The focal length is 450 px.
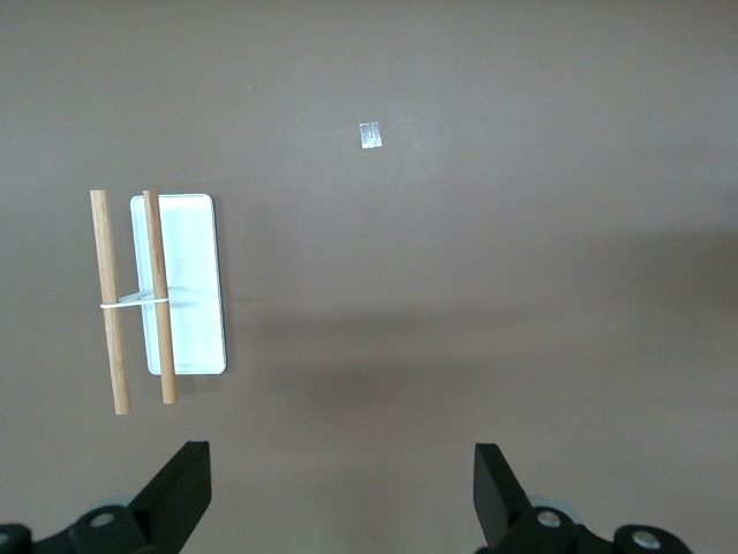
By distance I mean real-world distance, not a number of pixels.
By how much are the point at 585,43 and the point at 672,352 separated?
0.416 meters

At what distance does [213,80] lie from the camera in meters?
0.560

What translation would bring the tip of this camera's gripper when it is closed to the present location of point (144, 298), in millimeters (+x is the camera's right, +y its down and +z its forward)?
(-253, -43, 349)

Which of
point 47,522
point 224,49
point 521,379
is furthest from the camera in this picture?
point 47,522

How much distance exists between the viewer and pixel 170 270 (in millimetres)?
591

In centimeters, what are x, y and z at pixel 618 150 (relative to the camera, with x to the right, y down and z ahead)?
(31.0, -16.6, 55.9)

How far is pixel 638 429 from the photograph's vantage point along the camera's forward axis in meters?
0.612

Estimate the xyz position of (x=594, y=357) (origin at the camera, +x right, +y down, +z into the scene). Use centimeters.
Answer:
(29.9, 10.1, 59.9)

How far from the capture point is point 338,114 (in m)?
0.562

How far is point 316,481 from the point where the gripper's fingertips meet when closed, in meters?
0.527

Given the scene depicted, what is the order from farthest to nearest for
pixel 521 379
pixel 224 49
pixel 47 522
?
pixel 47 522, pixel 521 379, pixel 224 49

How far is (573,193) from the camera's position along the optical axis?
0.568 metres

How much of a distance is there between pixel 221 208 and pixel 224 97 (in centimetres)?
13.9

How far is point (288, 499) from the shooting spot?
0.641 m

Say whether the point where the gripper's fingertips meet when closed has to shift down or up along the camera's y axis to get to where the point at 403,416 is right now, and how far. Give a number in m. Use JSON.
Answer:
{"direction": "down", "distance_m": 0.123}

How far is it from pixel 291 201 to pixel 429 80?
23.0 cm

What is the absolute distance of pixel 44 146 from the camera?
57.7 centimetres

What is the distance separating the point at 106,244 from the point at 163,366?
147 mm

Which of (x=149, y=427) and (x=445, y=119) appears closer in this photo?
(x=445, y=119)

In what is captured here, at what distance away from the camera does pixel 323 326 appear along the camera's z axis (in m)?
0.602

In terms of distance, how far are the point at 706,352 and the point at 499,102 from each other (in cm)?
43.2

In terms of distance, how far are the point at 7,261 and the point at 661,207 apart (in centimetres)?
86.8

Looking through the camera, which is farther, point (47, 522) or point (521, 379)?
point (47, 522)

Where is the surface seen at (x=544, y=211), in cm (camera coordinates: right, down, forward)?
(22.1, -9.0, 57.3)

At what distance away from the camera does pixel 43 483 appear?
25.54 inches

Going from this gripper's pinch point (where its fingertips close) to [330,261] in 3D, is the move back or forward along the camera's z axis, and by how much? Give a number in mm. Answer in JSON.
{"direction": "forward", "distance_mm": 425}

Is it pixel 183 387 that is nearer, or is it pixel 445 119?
pixel 445 119
